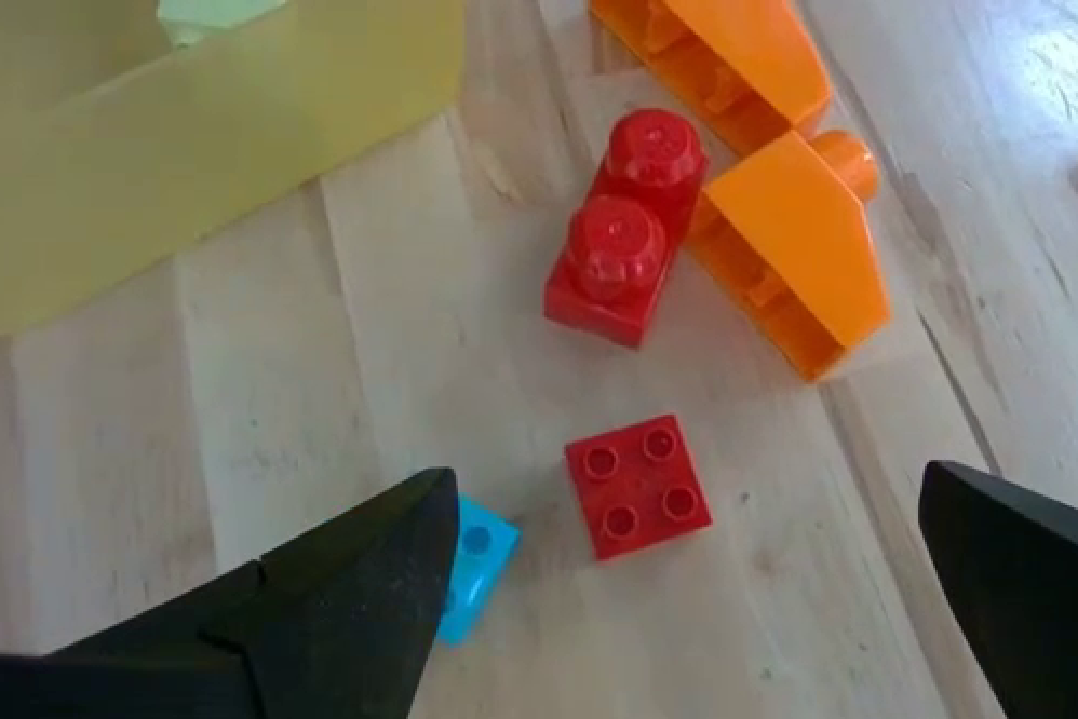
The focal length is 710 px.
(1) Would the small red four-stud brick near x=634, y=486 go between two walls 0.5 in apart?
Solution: Nope
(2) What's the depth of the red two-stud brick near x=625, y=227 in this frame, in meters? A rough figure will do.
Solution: 0.19 m
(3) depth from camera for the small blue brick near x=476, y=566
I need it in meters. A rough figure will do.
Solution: 0.17 m
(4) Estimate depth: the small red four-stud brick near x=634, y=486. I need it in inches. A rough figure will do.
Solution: 7 in
